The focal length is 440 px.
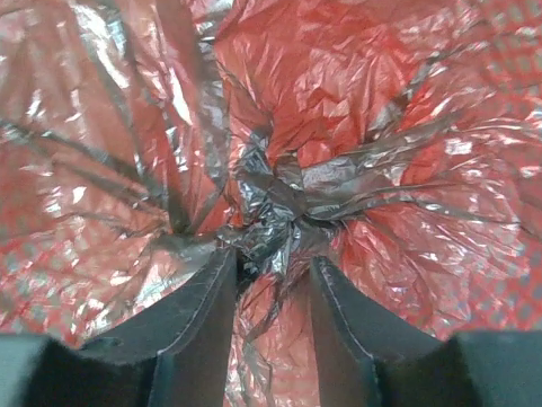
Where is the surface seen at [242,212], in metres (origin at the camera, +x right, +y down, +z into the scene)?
(-0.010, 0.003, 0.151)

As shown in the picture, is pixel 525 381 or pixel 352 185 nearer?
pixel 525 381

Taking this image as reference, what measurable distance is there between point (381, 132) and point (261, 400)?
0.343 ft

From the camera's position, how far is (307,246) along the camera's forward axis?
150mm

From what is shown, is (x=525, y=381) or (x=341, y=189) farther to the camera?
(x=341, y=189)

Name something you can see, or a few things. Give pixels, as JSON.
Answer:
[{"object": "trash bag", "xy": [289, 195]}]

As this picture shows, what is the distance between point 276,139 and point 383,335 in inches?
3.47

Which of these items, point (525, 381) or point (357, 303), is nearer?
point (525, 381)

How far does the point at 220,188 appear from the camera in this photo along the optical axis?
5.97 inches

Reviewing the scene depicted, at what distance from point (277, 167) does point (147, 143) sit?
1.82 inches

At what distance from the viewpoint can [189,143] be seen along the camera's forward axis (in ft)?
0.498

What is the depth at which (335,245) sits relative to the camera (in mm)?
153

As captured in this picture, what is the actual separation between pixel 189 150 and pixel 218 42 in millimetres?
37

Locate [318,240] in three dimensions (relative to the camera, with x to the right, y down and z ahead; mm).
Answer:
(16, 13, 151)

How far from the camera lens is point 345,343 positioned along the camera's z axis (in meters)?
0.076

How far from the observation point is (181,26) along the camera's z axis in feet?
0.488

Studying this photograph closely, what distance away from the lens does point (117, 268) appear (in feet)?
0.525

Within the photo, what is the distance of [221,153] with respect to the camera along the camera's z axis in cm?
15.1
